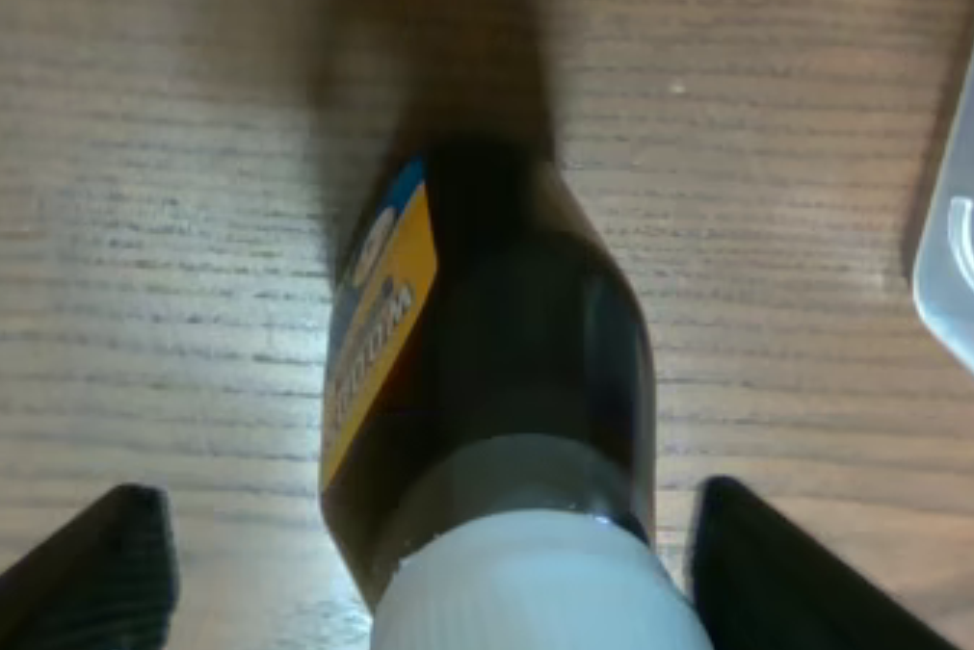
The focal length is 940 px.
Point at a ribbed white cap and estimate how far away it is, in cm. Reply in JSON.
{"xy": [536, 625], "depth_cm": 6.7}
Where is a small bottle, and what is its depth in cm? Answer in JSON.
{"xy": [492, 379], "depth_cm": 9.6}
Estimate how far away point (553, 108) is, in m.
0.162
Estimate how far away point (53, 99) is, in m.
0.157
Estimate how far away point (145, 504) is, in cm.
9.0
